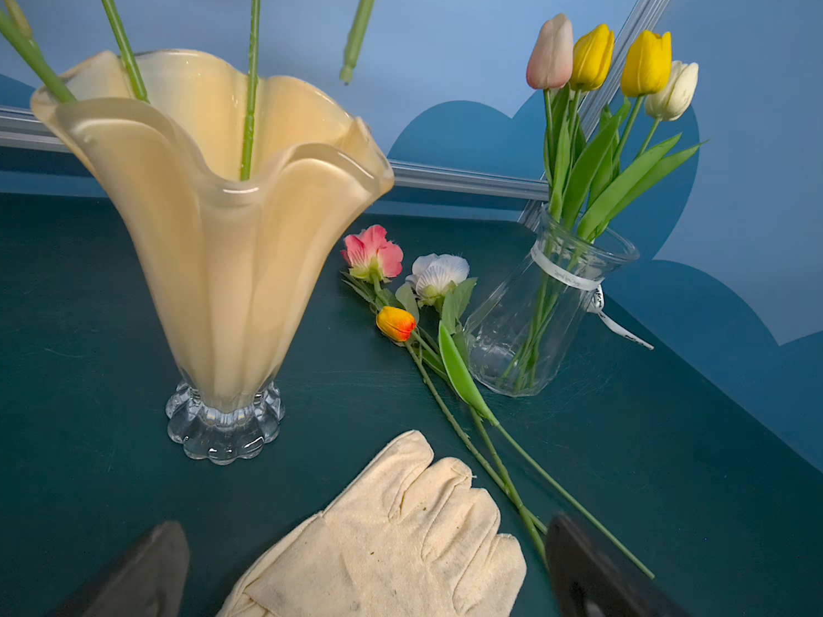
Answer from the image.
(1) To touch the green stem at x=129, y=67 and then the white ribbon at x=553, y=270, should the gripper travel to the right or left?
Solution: Right
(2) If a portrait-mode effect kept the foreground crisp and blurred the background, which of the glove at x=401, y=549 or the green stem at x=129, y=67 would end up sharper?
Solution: The green stem
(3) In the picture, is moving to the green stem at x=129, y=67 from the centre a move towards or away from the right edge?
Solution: Away from
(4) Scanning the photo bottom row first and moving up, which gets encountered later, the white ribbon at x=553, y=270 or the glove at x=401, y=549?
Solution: The white ribbon
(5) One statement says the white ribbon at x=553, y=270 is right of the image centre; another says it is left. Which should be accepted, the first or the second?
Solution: The first
